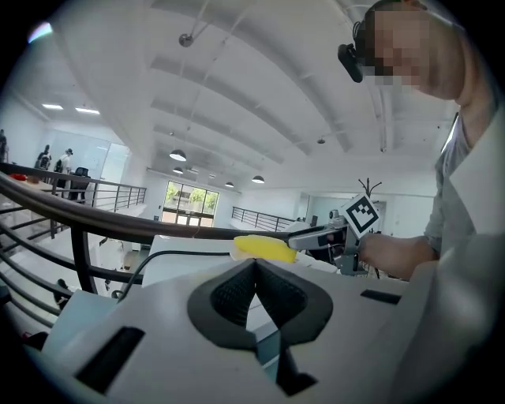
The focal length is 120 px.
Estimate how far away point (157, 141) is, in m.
4.323
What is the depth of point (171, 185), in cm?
578.4
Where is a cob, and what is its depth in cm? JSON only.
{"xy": [265, 249], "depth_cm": 27.4}
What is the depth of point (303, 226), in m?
3.613
